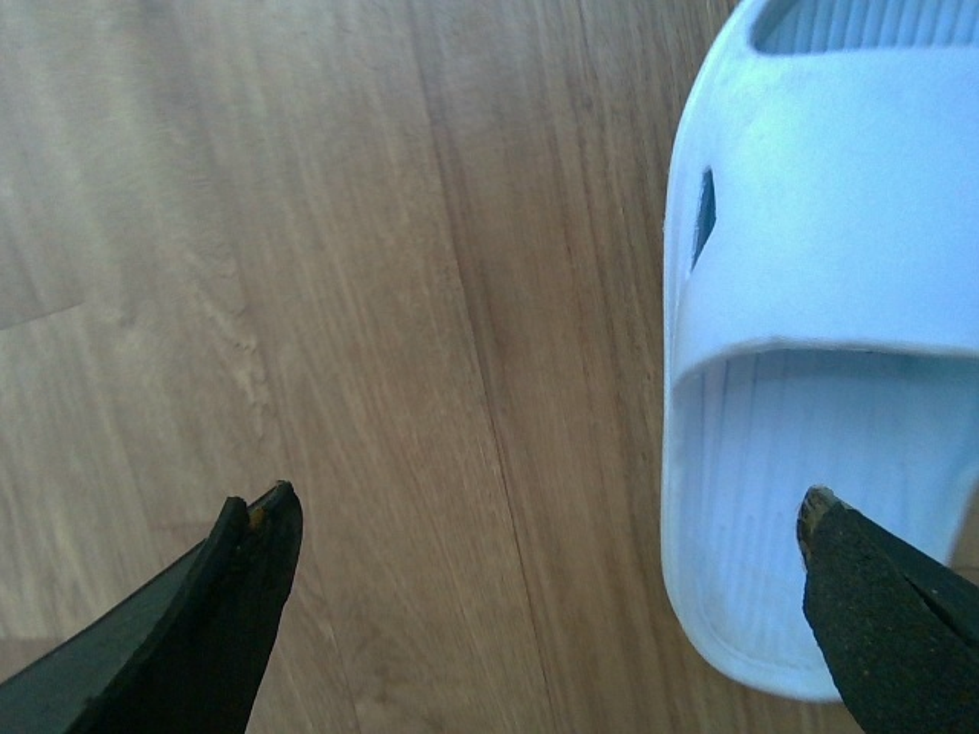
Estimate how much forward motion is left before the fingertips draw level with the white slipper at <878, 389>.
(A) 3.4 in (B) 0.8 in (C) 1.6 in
(A) 3.4 in
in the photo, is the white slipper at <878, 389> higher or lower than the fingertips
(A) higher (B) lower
(A) higher
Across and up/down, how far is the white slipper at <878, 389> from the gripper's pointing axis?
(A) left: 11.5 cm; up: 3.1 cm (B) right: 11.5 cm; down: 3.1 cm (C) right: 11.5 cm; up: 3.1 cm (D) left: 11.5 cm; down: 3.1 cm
(B) right: 11.5 cm; down: 3.1 cm
